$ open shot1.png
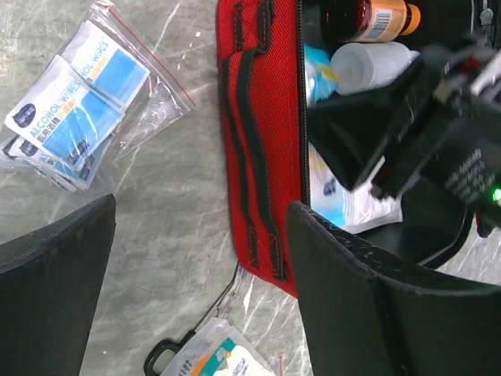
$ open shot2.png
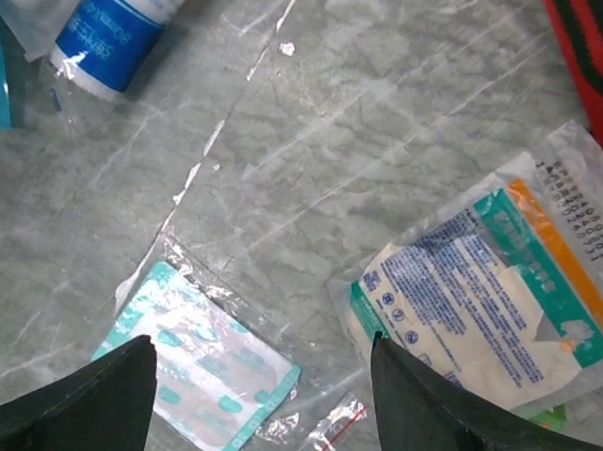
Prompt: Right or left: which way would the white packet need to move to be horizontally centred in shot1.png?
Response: right

